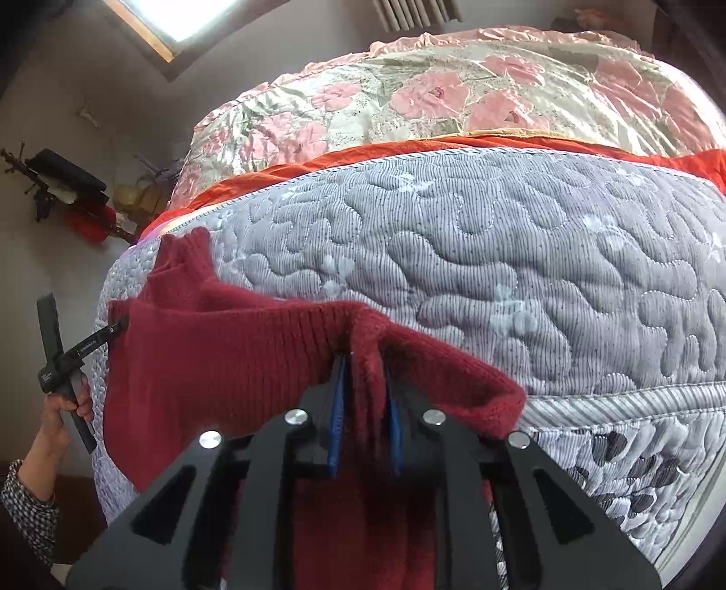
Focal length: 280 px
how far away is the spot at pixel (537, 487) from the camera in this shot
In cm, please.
4.6 centimeters
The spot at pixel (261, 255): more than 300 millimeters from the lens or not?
nope
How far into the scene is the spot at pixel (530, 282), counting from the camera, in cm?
9.5 centimeters
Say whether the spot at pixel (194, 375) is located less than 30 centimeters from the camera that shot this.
yep
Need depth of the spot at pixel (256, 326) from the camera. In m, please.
0.137 meters
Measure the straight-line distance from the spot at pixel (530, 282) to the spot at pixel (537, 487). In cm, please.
7.5 centimeters
